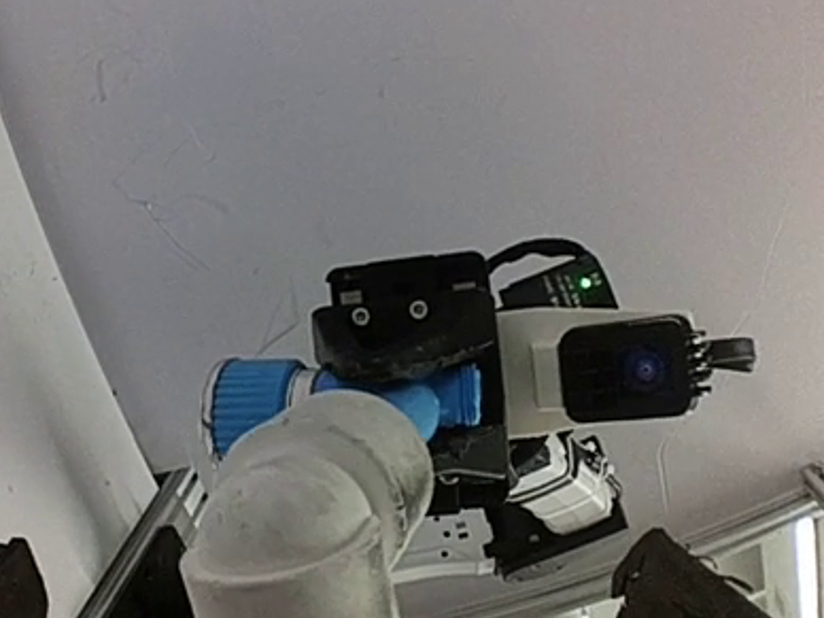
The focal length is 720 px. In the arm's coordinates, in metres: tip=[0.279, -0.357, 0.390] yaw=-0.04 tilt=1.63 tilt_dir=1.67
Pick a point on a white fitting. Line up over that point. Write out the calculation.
White fitting: at (321, 498)
Where the gripper would land: (250, 609)
Gap right in the image: about -0.003 m
Gap up in the image: about 0.019 m
Image right, in the arm's axes = (cos(yaw), sin(yaw)) = (cos(-0.04), sin(-0.04)) = (0.999, -0.040)
Image up, in the arm's axes = (-sin(yaw), cos(yaw)) = (0.040, 0.999)
Move = gap right * image right + gap up * image up = -0.003 * (0.999, -0.040) + 0.019 * (0.040, 0.999) = (-0.002, 0.019) m
Goal = tip + move = (0.279, -0.357) + (-0.002, 0.019) = (0.277, -0.338) m
Length of the move = sqrt((-0.002)^2 + 0.019^2) = 0.019 m
Lined up already (within 0.02 m)? 0.019 < 0.02, so yes
